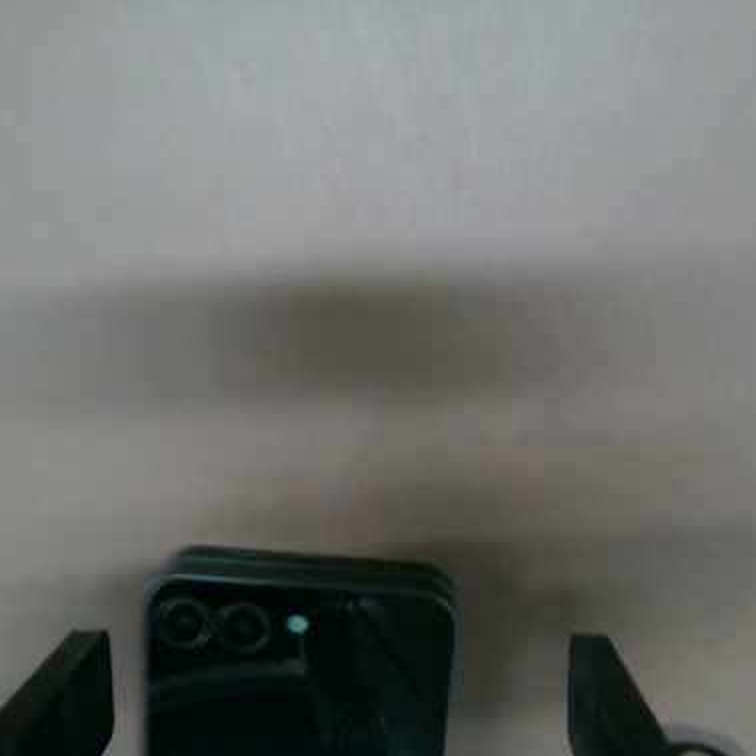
Determine the left-right offset of the longer black slab phone from the fingertips.
1.0 centimeters to the left

What distance separates the longer black slab phone from the camera?
Approx. 16.6 centimeters

